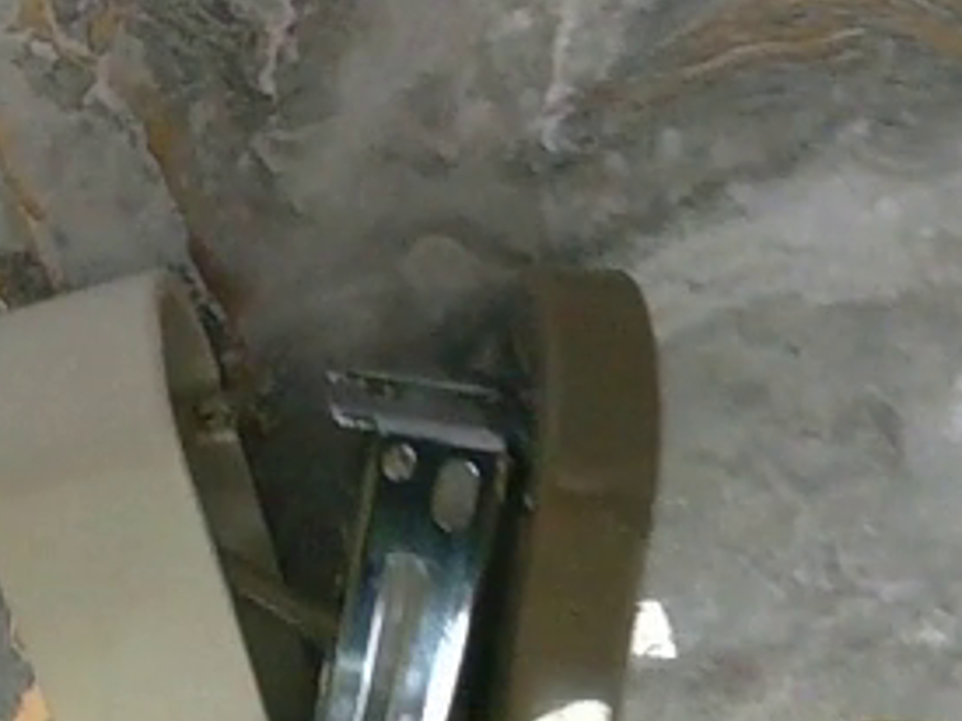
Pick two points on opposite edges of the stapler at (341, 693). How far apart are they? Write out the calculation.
Real span ≈ 4.1 cm
Opposite edges: (46, 696), (620, 691)
Span in the image = √((620 − 46)² + (696 − 691)²) = 574 px
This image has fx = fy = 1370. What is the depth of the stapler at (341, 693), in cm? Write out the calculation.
Depth = focal length × real span ÷ span in the image = 1370 × 4.1 ÷ 574 = 9.8 cm
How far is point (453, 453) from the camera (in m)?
0.102
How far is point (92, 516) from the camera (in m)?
0.095
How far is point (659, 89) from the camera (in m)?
0.111
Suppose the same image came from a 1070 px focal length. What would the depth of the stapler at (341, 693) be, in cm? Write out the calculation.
Depth = focal length × real span ÷ span in the image = 1070 × 4.1 ÷ 574 = 7.6 cm
